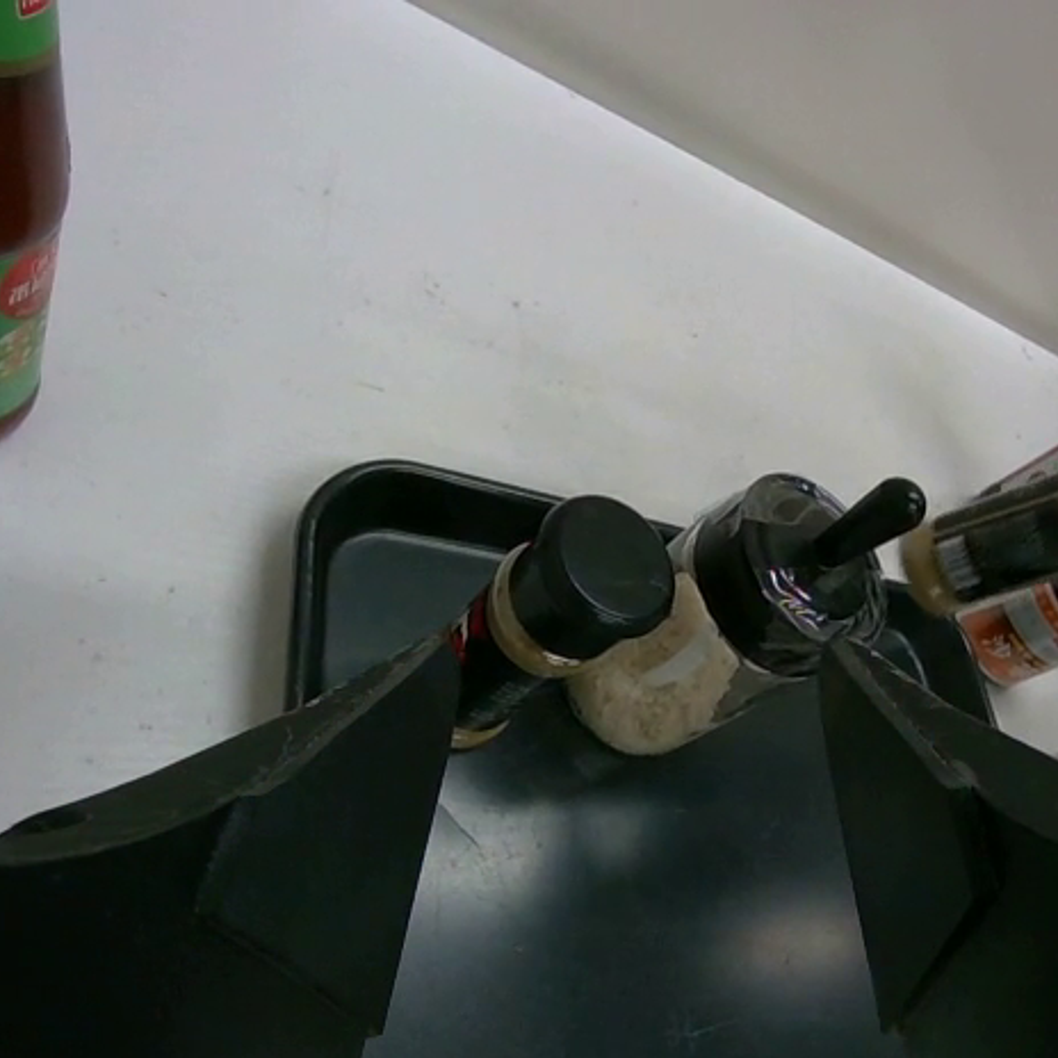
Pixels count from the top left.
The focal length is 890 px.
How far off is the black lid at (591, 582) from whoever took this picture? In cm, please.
22.3 centimetres.
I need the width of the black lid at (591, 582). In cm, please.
4.4 centimetres wide.
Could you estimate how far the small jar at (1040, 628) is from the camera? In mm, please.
466 millimetres or so.
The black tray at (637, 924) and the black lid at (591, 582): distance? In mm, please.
145 millimetres or so.
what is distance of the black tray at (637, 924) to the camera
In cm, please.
It's roughly 30.5 centimetres from the lens.
